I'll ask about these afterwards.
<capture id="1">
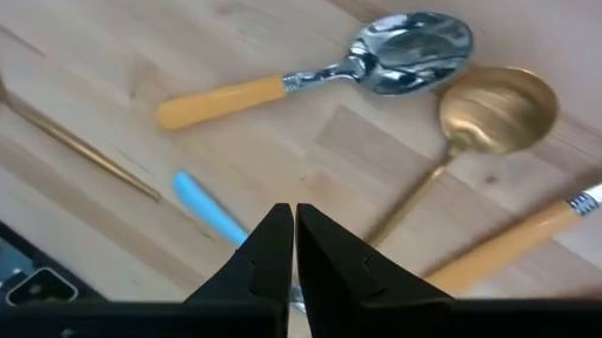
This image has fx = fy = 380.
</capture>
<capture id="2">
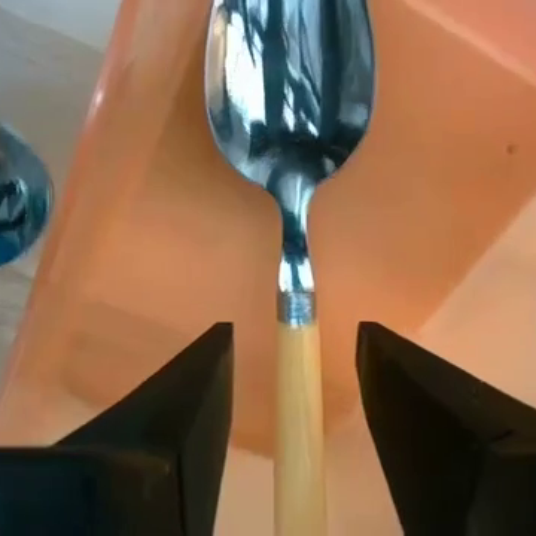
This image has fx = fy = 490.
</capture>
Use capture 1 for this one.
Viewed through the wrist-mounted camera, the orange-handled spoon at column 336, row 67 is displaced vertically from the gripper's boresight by 2.7cm up.
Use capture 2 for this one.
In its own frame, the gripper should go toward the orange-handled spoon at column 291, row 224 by 0.3cm left and 2.2cm up.
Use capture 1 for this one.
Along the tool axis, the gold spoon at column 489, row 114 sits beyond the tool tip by 8.8cm.
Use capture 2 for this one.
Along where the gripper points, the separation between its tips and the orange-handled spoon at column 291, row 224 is 2.1cm.
